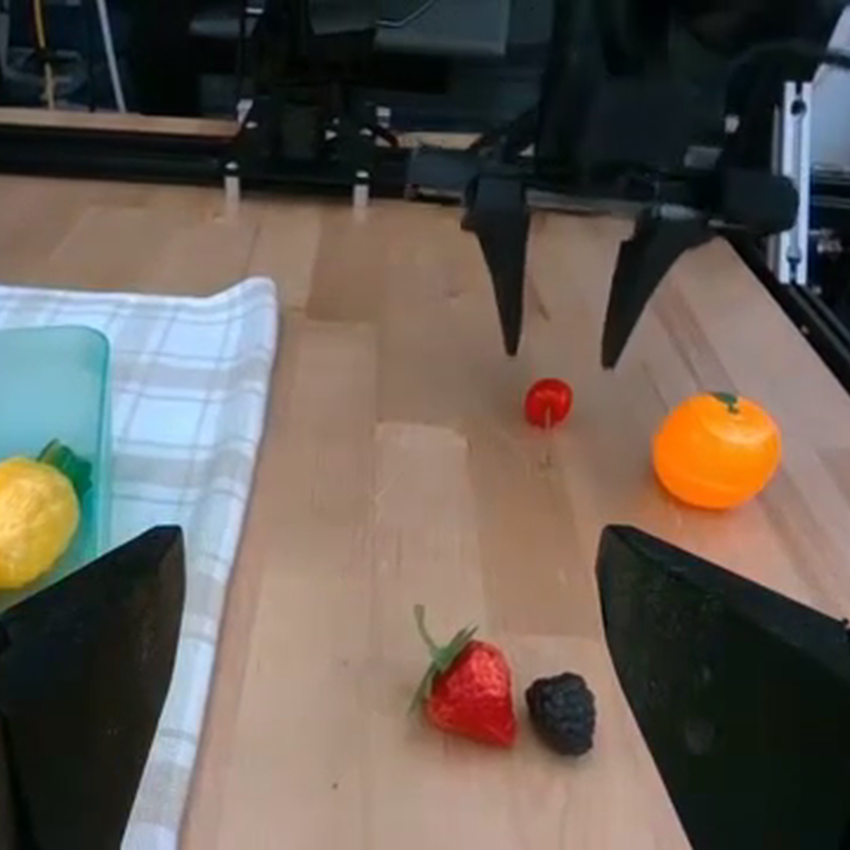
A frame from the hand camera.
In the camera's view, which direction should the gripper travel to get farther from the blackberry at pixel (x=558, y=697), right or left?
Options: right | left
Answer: left
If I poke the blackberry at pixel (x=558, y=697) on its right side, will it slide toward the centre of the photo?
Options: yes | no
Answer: yes
